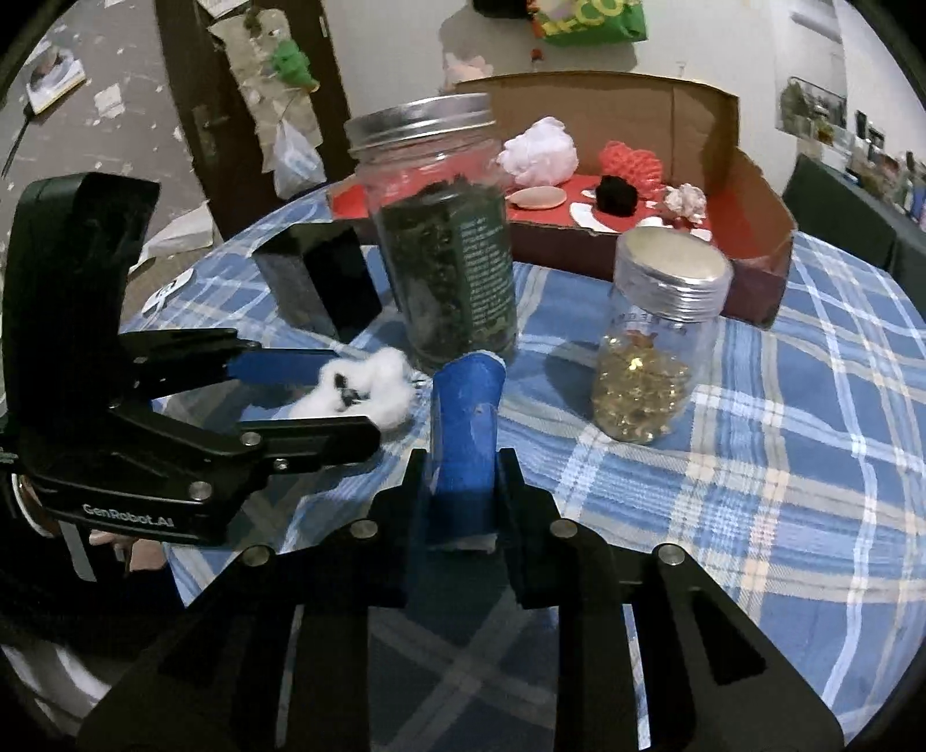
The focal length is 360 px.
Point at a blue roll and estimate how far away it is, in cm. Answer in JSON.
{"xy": [466, 428], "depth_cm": 12.1}
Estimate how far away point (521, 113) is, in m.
0.364
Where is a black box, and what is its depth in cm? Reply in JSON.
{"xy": [319, 284], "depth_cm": 18.5}
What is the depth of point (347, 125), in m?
0.102
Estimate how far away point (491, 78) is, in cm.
34.4
